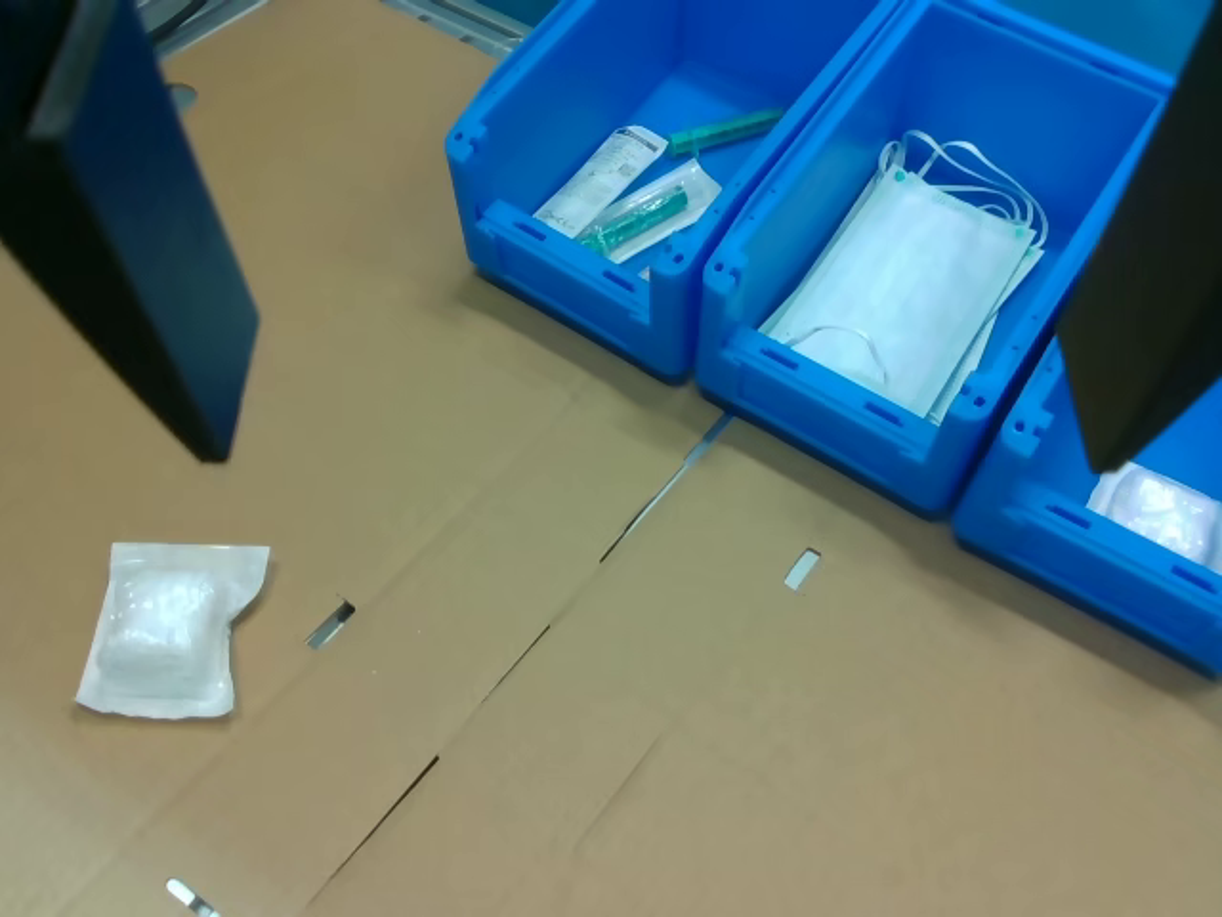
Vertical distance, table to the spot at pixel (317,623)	0.0 cm
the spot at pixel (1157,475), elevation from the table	2.5 cm
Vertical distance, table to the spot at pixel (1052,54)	15.2 cm
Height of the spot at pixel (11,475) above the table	0.0 cm
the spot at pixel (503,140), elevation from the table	9.3 cm
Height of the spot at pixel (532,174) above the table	5.5 cm
